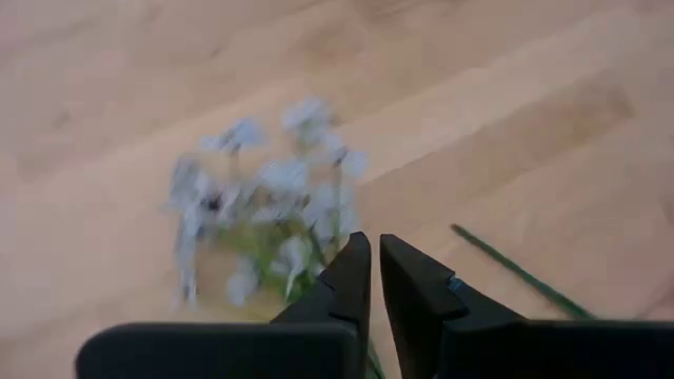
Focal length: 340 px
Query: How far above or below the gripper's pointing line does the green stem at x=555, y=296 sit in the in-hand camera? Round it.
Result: Down: 5 inches
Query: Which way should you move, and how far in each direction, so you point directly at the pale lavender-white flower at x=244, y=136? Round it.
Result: Left: 3 inches, up: 0 inches
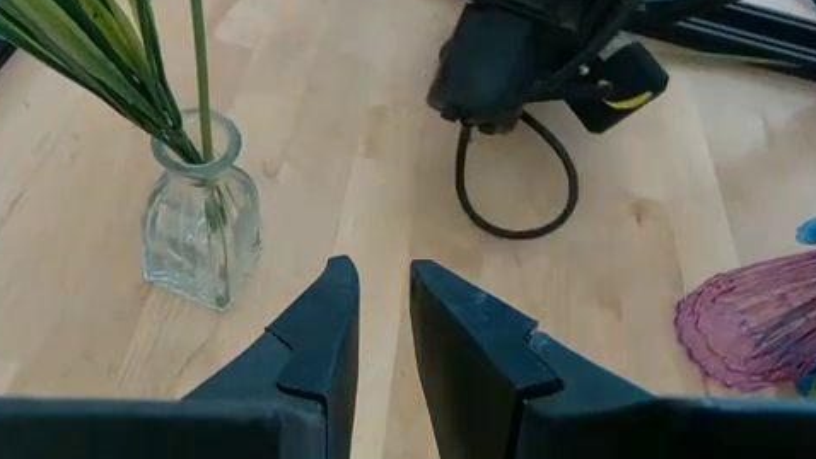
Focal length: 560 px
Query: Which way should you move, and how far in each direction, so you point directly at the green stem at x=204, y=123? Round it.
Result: Left: 3 inches, up: 0 inches
